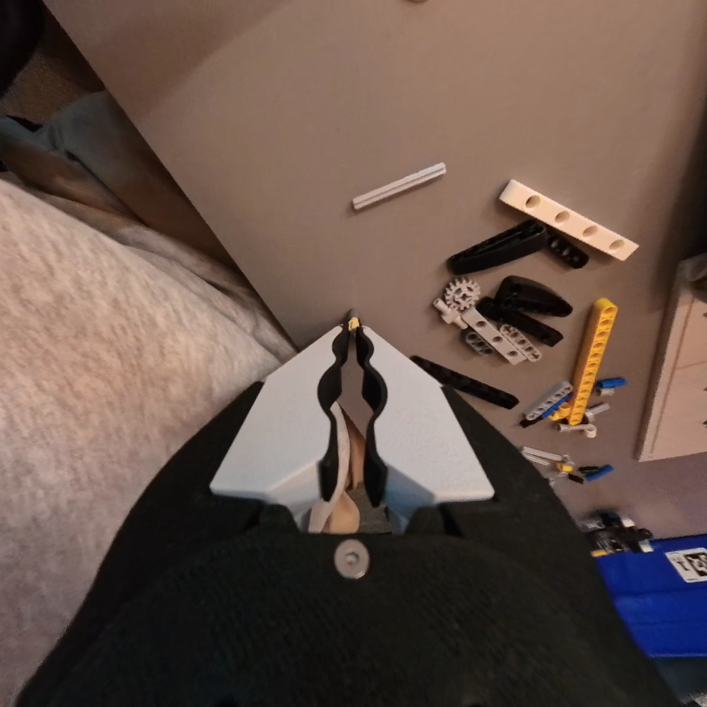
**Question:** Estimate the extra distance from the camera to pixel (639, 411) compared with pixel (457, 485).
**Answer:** About 153 millimetres

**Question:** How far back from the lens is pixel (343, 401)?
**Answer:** About 215 millimetres

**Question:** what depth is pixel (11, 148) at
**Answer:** About 164 millimetres

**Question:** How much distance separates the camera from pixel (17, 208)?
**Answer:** About 95 millimetres

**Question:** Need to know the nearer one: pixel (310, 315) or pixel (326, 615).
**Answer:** Pixel (326, 615)

